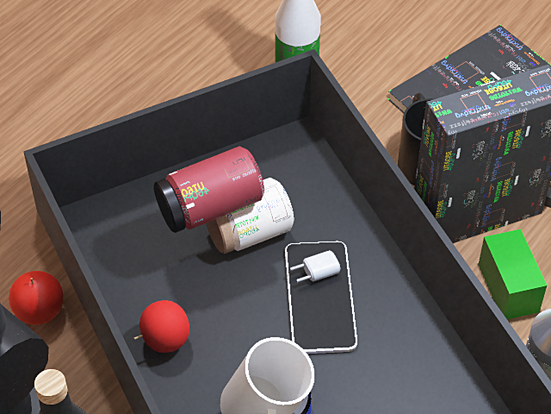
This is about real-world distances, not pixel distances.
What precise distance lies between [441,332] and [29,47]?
2.406 feet

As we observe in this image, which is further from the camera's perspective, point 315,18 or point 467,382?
point 315,18

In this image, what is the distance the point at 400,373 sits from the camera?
61.39 inches

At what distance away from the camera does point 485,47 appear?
1.87m

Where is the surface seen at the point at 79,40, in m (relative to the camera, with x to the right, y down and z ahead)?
(-0.282, -0.239, 1.903)

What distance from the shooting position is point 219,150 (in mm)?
1772

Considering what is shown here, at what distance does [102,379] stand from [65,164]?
0.919ft

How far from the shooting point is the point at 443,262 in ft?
5.10

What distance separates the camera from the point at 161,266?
5.426ft

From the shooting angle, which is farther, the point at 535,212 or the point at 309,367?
the point at 535,212

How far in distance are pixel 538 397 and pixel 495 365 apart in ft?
0.29

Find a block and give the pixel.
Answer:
[512,273]

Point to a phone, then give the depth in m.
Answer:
(320, 302), 1.612 m

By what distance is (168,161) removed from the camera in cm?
174.4

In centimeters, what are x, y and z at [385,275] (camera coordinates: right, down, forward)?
(13.7, 8.5, 164.6)

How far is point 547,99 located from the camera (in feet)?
5.03

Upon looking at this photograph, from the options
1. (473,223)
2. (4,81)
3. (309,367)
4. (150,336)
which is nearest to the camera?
(309,367)

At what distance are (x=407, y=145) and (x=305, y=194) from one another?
14.8 centimetres

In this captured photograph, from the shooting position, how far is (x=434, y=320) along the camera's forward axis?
5.268ft
